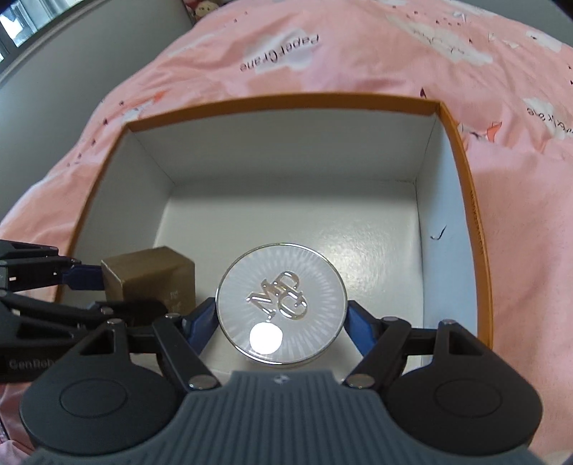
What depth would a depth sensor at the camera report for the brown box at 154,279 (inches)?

6.2

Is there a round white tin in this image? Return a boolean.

true

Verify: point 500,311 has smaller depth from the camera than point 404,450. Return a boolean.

false

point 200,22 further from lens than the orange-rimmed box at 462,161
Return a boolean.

true

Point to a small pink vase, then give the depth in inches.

no small pink vase visible

